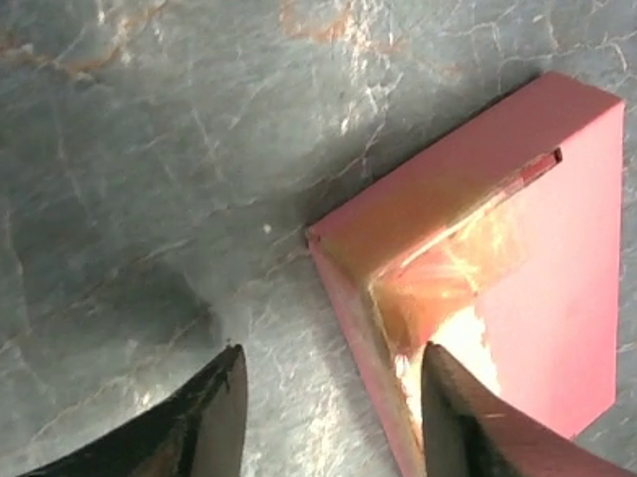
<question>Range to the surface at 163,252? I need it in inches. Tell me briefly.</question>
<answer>Looks like 5.3 inches.</answer>
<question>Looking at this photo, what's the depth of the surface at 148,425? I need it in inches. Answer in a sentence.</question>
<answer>It's about 3.8 inches away.</answer>
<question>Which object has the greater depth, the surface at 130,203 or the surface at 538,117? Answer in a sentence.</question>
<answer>The surface at 538,117, it's more distant.</answer>
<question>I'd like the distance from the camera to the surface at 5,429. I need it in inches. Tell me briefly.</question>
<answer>About 5.2 inches.</answer>
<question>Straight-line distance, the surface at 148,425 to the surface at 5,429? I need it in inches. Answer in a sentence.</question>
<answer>I'd say 2.1 inches.</answer>
